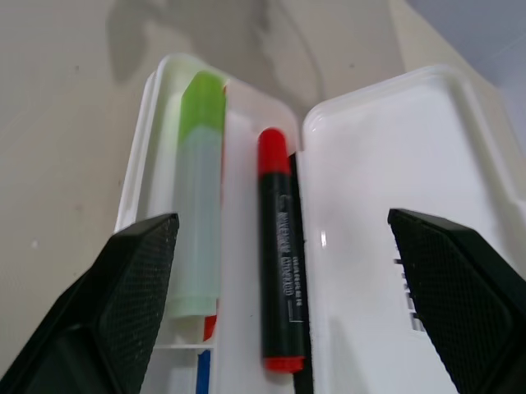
Please check if the marker @ (279, 288)'s width goes beyond 4 centimetres. Answer yes or no. no
What is the real-world size of the marker @ (279, 288) at its longest? ~12.2 centimetres
How far away does the marker @ (279, 288) sit from the point where this was shot? ~14.0 centimetres
